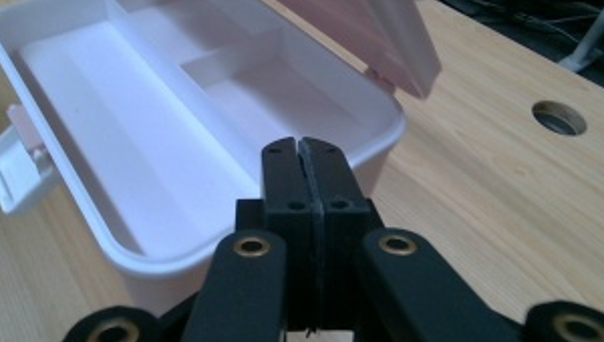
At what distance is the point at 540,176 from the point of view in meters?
0.39

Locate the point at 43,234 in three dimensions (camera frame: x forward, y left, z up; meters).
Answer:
(0.297, 0.183, -0.045)

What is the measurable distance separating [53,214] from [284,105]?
0.19m

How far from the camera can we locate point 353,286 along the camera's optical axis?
8.0 cm

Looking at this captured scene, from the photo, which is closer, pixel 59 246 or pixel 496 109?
pixel 59 246

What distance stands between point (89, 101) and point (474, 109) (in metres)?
0.35

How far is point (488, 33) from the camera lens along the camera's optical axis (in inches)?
20.93

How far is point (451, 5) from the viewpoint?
1.86 meters

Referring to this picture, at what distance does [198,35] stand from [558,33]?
1.93m

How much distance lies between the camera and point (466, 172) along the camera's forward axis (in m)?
0.38

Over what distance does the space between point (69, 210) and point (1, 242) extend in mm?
48

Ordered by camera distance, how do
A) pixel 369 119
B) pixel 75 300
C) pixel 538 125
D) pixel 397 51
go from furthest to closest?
pixel 538 125 > pixel 75 300 > pixel 369 119 > pixel 397 51

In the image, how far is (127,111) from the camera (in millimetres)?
237

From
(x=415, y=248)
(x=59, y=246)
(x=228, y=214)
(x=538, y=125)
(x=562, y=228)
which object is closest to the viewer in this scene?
(x=415, y=248)

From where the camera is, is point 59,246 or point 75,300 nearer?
point 75,300

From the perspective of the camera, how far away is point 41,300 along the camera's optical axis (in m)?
0.27

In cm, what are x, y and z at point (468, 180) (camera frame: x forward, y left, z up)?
(37.8, -13.7, -0.7)

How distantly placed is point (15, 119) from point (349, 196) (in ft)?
0.60

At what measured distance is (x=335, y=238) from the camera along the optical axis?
79 millimetres

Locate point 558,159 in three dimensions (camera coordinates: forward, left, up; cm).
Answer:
(40.5, -22.5, 1.1)

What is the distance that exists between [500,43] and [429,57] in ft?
1.26

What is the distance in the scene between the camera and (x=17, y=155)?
21.1 cm

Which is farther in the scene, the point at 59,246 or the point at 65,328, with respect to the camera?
the point at 59,246
